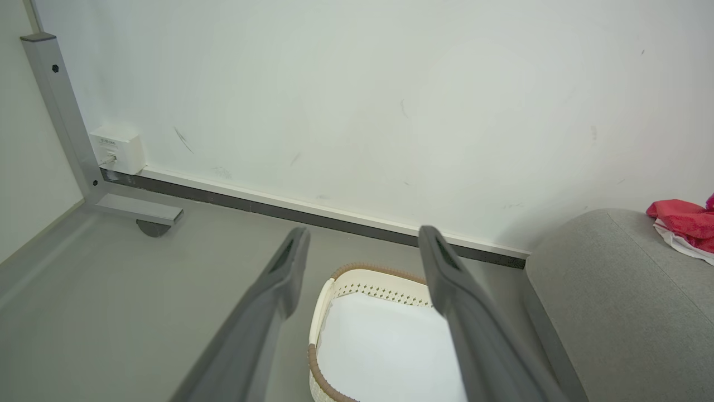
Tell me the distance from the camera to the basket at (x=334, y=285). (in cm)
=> about 47.6 cm
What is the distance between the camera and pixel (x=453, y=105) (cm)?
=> about 57.1 cm
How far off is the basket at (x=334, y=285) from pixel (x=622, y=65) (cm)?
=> about 69.7 cm
